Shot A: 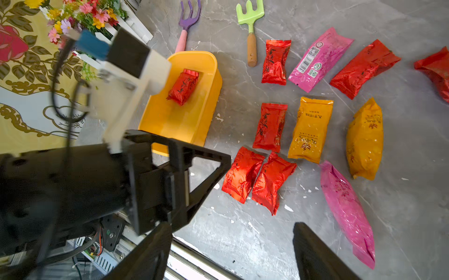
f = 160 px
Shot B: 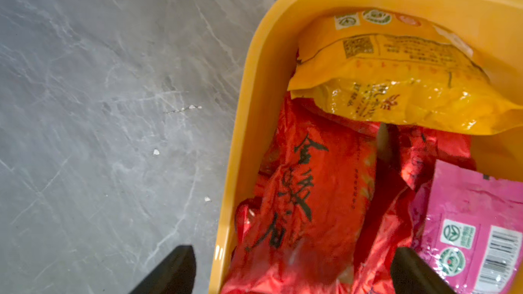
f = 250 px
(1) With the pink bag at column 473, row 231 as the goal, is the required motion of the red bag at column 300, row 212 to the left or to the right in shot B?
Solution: right
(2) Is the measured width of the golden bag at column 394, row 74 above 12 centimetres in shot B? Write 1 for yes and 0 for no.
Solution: 0
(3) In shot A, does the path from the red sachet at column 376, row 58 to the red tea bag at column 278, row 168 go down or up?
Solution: down
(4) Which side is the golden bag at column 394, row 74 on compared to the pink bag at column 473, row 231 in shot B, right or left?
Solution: left
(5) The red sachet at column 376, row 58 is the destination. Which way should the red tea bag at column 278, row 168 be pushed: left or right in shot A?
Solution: right
